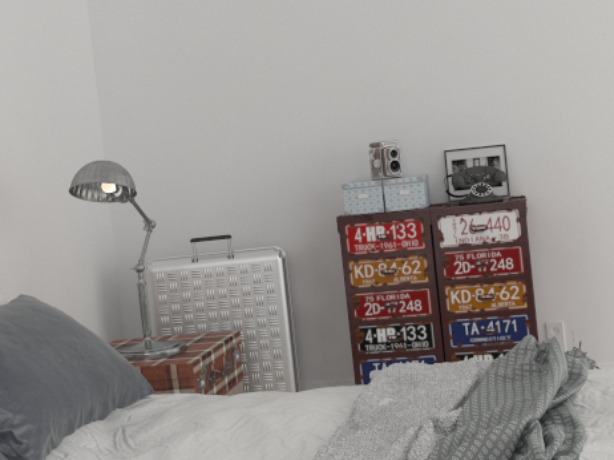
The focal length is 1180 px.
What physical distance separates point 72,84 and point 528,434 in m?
3.11

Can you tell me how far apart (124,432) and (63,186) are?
6.50 ft

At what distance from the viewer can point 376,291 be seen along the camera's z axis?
15.7 ft

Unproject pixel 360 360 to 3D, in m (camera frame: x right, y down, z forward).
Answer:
(0.22, 0.53, 4.83)

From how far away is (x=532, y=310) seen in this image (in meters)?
4.68

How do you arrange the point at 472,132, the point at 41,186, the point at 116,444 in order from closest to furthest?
1. the point at 116,444
2. the point at 41,186
3. the point at 472,132

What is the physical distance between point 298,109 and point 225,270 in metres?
0.77

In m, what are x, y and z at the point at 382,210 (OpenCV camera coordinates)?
(0.30, -0.08, 4.77)

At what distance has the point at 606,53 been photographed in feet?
15.8

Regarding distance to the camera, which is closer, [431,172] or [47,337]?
[47,337]

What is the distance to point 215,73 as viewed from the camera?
5.13m

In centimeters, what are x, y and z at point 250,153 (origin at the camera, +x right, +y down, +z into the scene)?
(-25, -33, 514)

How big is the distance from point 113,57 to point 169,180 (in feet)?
1.97

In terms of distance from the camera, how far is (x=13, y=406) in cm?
275

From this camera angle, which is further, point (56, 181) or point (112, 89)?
point (112, 89)

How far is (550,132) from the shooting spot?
4.89m

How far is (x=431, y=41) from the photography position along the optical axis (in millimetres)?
4949

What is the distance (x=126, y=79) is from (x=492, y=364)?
2605 millimetres

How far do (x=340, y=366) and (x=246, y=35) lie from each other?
149cm

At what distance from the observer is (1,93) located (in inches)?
169

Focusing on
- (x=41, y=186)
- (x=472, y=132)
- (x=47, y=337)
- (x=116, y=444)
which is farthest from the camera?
(x=472, y=132)

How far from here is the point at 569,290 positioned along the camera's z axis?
4930mm

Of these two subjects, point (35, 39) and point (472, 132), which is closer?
point (35, 39)
